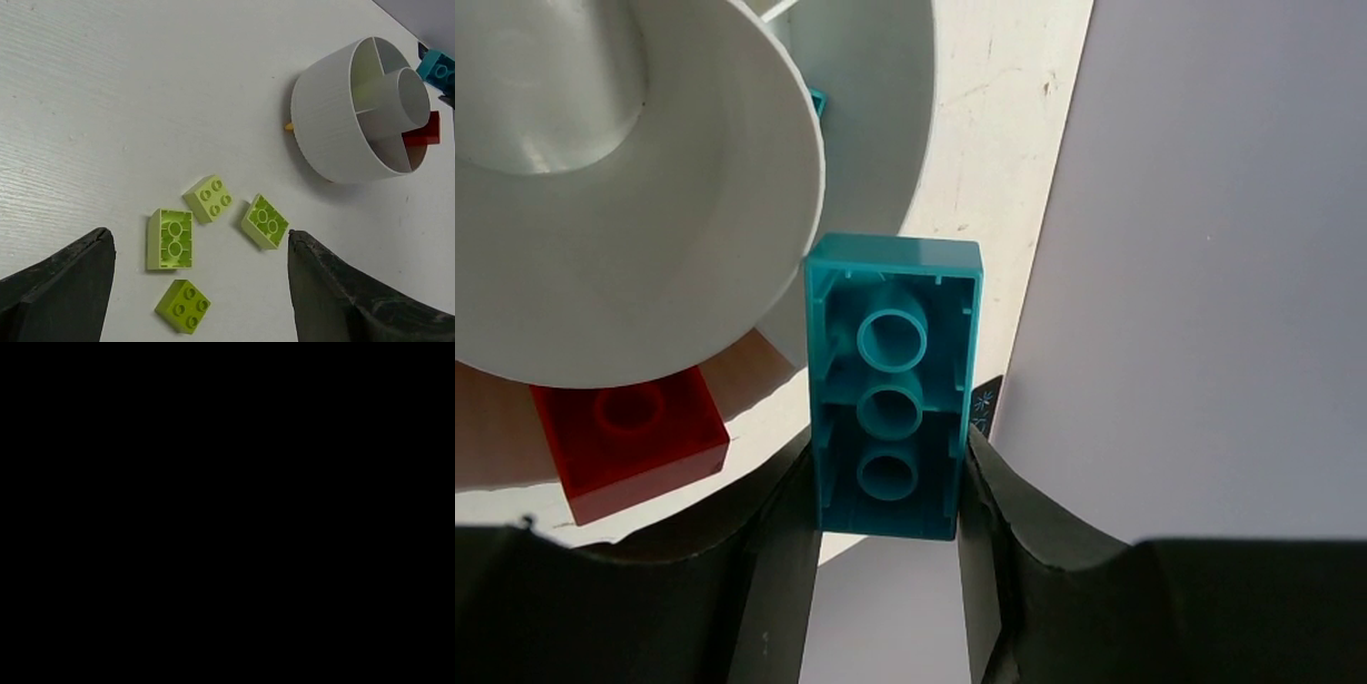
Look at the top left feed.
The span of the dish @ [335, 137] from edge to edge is six inches.
